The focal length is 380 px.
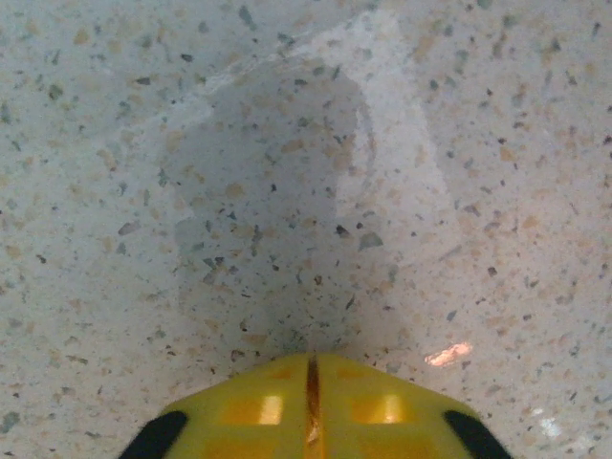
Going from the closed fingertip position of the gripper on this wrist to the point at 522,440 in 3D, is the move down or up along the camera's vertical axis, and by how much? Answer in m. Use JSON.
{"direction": "down", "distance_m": 0.024}

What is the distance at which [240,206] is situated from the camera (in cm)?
8.2

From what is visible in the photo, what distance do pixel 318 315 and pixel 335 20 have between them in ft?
0.211

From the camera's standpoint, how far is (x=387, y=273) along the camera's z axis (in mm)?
89

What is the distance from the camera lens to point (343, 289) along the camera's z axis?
89mm

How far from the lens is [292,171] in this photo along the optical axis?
81 millimetres

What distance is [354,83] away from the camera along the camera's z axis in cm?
7.7

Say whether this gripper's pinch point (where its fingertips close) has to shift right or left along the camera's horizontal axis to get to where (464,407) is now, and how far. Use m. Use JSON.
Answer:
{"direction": "right", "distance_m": 0.026}

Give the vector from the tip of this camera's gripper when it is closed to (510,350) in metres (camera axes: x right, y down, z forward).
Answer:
(0.052, -0.004, 0.004)

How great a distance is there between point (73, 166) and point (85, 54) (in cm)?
2.3

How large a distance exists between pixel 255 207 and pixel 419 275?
0.137 feet

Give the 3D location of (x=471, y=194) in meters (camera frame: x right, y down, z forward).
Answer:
(0.038, -0.009, 0.085)

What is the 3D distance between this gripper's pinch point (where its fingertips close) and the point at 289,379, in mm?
18

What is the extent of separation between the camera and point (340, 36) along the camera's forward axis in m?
0.074

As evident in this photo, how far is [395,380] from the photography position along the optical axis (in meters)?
0.075

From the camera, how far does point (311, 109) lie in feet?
0.256

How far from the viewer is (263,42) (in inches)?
2.91

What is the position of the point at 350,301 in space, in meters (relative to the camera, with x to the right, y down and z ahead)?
(0.010, 0.016, 0.090)

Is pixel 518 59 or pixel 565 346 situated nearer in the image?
pixel 518 59

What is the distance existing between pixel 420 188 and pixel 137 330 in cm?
7.4

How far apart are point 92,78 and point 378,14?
0.191 ft

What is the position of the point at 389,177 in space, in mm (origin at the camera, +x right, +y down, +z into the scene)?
(18, -12, 83)

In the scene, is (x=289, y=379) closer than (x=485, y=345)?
Yes

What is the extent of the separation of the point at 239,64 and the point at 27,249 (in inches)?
2.42
